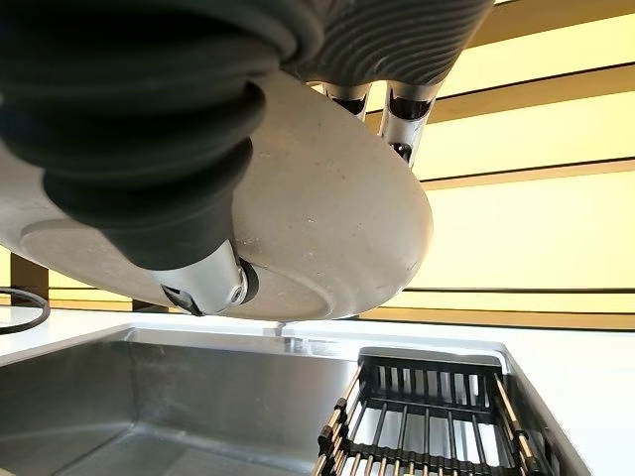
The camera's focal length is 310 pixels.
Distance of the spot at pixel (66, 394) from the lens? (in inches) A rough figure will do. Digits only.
21

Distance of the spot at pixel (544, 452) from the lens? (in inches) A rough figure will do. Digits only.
10

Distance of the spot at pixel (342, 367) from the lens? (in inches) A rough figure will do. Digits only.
19

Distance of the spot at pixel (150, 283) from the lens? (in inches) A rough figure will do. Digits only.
7

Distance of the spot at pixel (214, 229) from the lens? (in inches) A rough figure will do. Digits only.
3

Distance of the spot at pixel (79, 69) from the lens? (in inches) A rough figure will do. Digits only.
2

